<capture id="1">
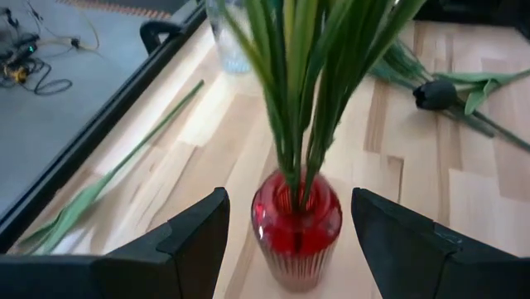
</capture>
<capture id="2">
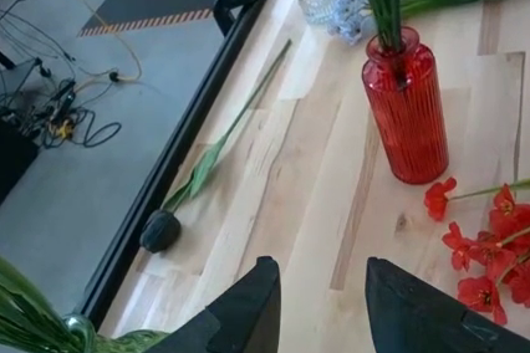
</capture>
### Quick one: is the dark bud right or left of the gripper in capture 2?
left

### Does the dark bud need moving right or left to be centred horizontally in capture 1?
left

